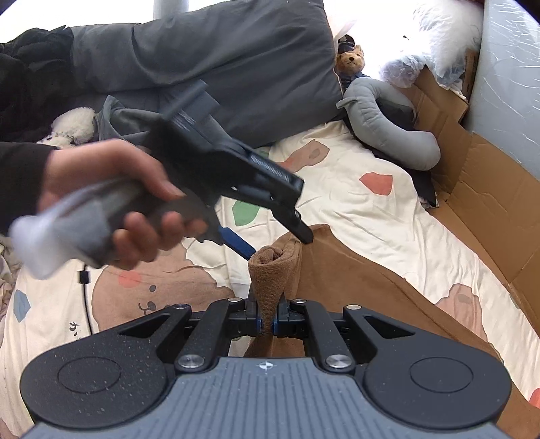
Input: How far back from the lens is the spot at pixel (359, 218), in m?
Output: 0.41 m.
Input: what depth is the spot at pixel (203, 300) at
[m]
Output: 0.29 m.
Input: Depth estimate for the spot at pixel (442, 152), please. [m]
Output: 0.51 m.
Input: Of the spot at pixel (325, 73) and the spot at pixel (284, 25), which one is farther from the camera?
Output: The spot at pixel (325, 73).
Input: Check whether the spot at pixel (358, 268) lies at a greater depth than the spot at pixel (173, 67).
Output: No.
